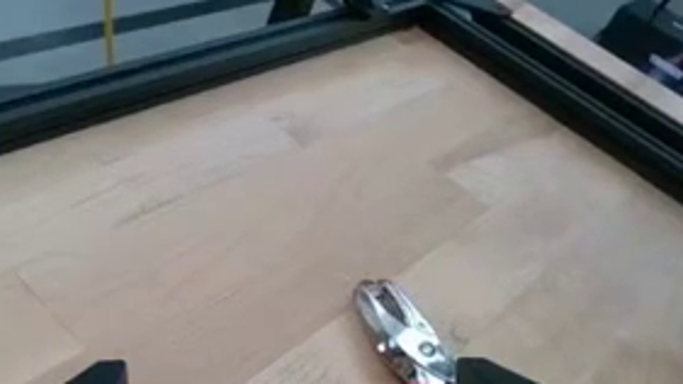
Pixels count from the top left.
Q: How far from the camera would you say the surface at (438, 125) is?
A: 530 millimetres, roughly.
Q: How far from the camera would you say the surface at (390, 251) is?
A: 410 millimetres, roughly.
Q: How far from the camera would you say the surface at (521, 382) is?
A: 99 millimetres, roughly.
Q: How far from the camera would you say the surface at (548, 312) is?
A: 420 millimetres, roughly.
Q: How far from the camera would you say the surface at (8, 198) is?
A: 332 millimetres, roughly.
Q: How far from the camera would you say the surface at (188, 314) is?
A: 323 millimetres, roughly.
